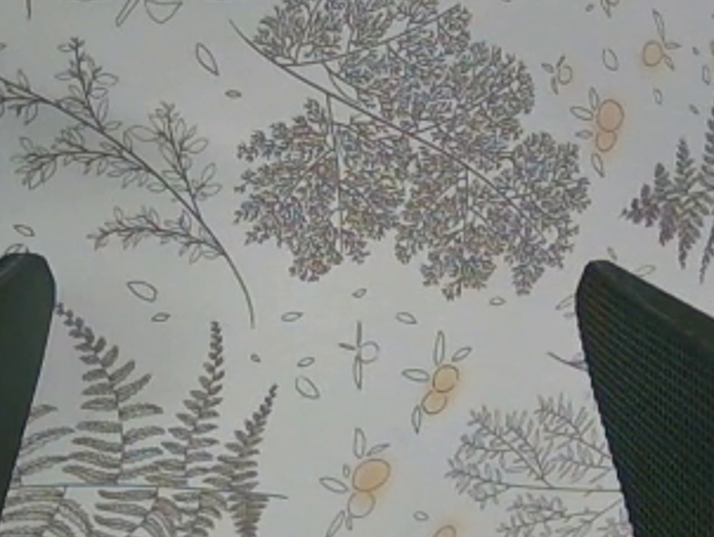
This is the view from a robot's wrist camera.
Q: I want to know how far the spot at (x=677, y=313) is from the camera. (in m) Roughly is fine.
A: 0.12 m
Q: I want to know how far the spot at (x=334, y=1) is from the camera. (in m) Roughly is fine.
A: 0.23 m
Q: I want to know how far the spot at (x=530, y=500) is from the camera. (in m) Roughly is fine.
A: 0.33 m
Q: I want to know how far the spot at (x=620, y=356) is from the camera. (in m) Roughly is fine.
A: 0.13 m
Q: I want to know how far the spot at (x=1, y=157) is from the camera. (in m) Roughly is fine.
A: 0.20 m
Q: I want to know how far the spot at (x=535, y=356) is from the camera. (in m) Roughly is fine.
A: 0.31 m
